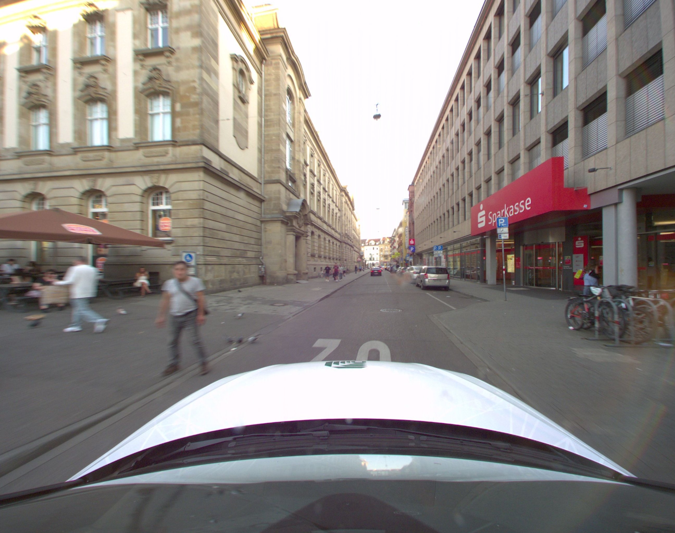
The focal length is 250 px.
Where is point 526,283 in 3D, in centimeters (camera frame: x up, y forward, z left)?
(-114, 1600, -1167)

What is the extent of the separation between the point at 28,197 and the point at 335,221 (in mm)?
35965

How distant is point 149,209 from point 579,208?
64.2ft

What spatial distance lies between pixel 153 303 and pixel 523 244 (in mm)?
19739

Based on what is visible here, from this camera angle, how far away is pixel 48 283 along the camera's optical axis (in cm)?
799

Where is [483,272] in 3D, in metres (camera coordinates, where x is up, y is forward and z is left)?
(-0.56, 19.01, -10.64)

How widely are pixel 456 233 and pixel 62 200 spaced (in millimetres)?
28876

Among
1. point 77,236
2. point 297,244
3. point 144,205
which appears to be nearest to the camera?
point 77,236

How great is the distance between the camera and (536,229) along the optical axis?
14.5m

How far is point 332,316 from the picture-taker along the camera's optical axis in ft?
26.4

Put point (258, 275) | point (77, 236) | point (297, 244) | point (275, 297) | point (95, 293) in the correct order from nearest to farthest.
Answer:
point (95, 293) < point (77, 236) < point (275, 297) < point (258, 275) < point (297, 244)

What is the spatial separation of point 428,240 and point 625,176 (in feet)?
103

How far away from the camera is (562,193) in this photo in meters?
9.41

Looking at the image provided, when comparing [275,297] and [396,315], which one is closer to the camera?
[396,315]

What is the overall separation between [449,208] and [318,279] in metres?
16.2

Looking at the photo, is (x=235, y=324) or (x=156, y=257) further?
(x=156, y=257)

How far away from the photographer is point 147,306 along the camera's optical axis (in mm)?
9200

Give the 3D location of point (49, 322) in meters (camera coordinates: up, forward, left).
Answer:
(-1.46, 6.45, 7.47)

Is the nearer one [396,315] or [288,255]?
[396,315]

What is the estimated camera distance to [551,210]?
31.4 ft

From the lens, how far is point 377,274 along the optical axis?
41887 mm

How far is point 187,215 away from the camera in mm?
12718

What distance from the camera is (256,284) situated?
17.5m
